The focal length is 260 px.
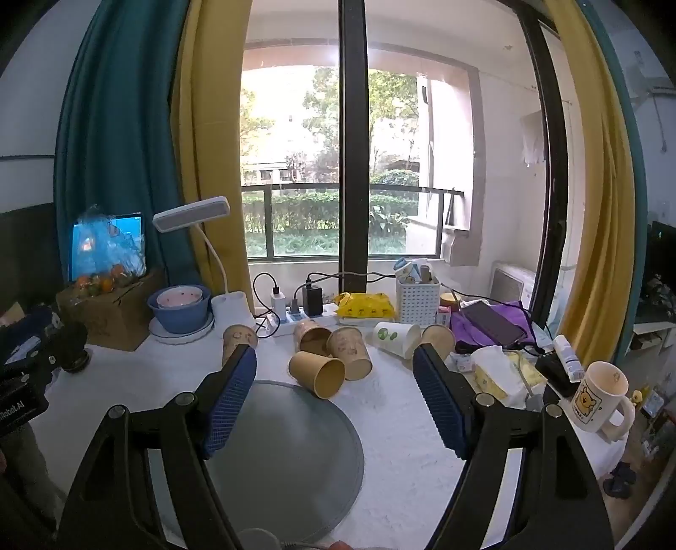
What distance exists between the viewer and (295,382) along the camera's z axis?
0.433 metres

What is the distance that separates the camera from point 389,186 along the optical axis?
208.8 cm

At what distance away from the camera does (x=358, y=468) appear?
0.259 meters

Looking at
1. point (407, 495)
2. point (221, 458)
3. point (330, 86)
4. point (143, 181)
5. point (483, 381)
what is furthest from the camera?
point (330, 86)

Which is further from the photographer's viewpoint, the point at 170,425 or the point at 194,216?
the point at 194,216

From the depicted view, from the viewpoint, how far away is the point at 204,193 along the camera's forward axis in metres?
0.516

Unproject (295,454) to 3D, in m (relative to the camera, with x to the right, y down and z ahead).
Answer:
(-0.050, 0.230, 0.280)

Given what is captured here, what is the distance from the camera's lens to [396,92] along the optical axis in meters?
1.751

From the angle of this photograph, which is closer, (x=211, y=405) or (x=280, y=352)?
(x=211, y=405)

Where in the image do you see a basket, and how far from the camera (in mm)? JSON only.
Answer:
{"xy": [418, 301], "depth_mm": 574}

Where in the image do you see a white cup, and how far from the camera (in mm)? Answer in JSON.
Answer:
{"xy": [398, 337], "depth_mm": 470}

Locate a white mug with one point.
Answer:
(600,396)

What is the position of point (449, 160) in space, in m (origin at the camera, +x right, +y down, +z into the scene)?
(1.006, -1.010, 1.944)

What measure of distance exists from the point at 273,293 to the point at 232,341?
0.625 ft

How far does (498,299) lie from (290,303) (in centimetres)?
212.6

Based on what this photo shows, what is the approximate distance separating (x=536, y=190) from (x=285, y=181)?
2027mm

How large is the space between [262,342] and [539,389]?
0.542 metres

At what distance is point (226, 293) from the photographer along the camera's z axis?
1.987 ft

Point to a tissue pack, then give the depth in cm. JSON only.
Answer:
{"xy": [499, 375], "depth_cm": 31.8}

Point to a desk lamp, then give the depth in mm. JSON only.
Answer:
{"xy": [228, 305], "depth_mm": 588}

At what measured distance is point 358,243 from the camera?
27.15 inches

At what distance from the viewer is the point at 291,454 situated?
0.279 m

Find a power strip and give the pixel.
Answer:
(296, 317)
